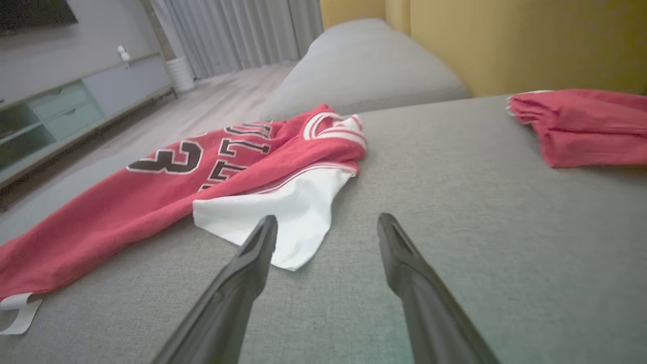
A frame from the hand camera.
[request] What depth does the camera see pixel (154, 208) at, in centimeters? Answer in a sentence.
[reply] Along the camera's viewing axis, pixel (154, 208) is 27.4 centimeters out.
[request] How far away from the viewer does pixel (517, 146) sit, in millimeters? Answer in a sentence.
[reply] The camera is separated from pixel (517, 146) by 263 millimeters.
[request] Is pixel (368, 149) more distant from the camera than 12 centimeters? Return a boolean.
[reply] true
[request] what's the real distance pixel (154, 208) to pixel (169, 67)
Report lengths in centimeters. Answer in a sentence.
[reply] The real-world distance between pixel (154, 208) and pixel (169, 67) is approximately 340.8 centimeters.
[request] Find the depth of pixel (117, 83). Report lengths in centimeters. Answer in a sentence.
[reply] From the viewpoint of this photo, pixel (117, 83) is 211.3 centimeters away.
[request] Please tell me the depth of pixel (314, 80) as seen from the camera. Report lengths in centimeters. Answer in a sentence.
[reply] The depth of pixel (314, 80) is 73.2 centimeters.
